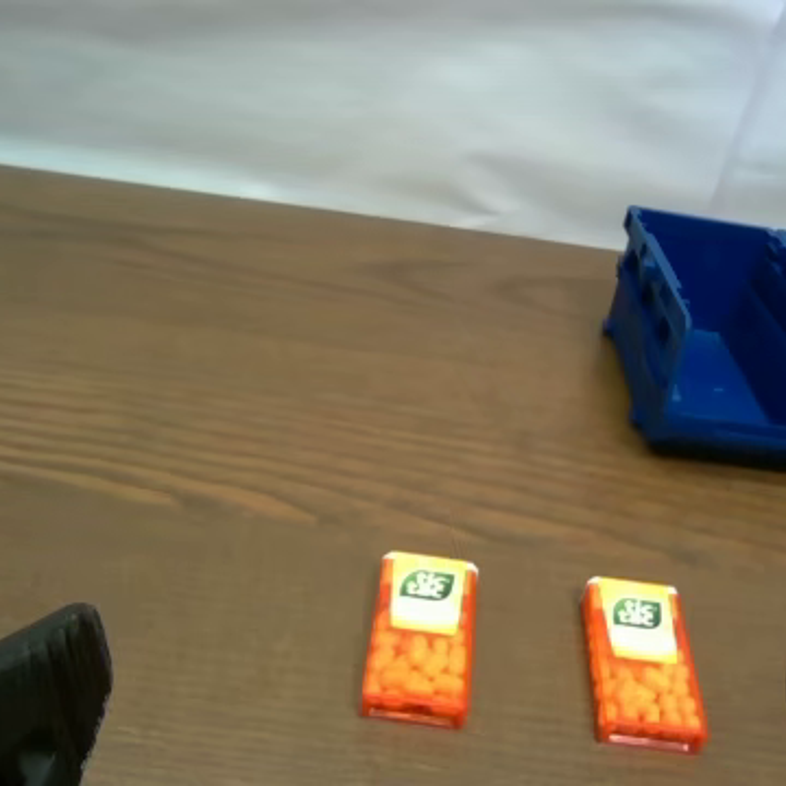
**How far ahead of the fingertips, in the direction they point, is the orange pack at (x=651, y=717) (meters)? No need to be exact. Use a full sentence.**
The approach depth from the fingertips to the orange pack at (x=651, y=717) is about 0.10 meters.

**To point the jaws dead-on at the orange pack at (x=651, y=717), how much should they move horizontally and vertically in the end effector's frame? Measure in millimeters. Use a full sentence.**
The in-plane displacement from the gripper axis to the orange pack at (x=651, y=717) amounts to 69 millimeters to the right and 134 millimeters down.

